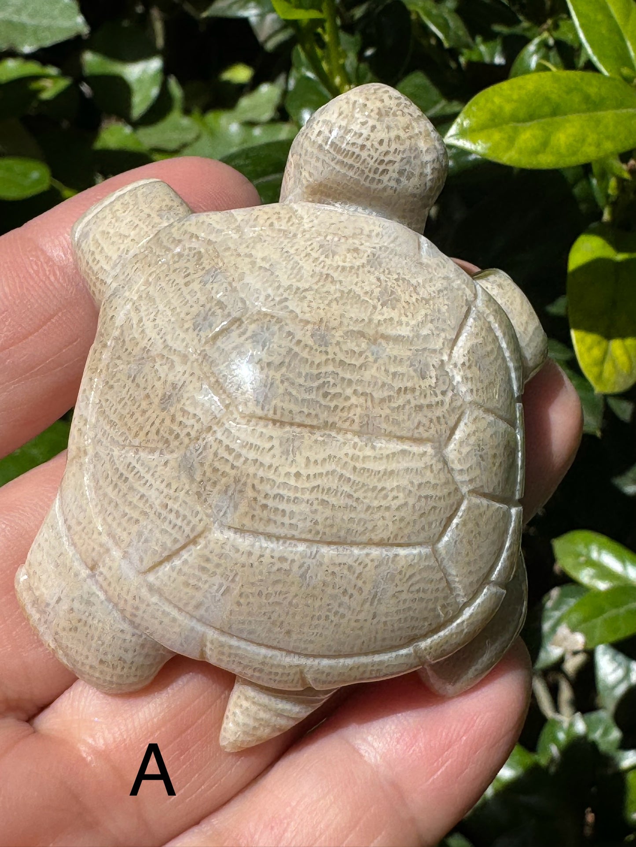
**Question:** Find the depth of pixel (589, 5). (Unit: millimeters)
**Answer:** Approx. 131mm.

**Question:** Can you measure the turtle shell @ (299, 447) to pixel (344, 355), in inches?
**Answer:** Approx. 0.4in.

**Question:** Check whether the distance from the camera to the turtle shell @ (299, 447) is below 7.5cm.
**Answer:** Nope.

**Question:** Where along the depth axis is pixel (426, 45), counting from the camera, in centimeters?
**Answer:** Approx. 16.2cm.

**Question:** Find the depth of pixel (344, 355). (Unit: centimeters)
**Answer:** Approx. 11.8cm.

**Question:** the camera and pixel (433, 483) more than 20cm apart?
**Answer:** Nope.

